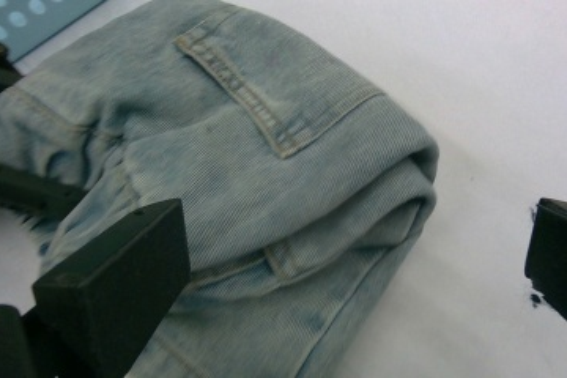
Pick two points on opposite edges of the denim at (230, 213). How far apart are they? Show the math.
Actual size ~ 18.2 cm
Endpoints: (29, 74), (370, 310)
Size in the image = sqrt((370 - 29)**2 + (310 - 74)**2) = 415 px
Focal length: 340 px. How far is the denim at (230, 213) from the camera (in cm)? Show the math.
Distance = focal length * actual size / size in the image = 340 * 18.2 / 415 = 14.9 cm
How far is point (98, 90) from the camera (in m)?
0.15
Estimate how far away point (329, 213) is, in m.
0.13
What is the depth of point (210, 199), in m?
0.13
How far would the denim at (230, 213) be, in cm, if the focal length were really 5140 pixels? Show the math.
Distance = focal length * actual size / size in the image = 5140 * 18.2 / 415 = 225.4 cm
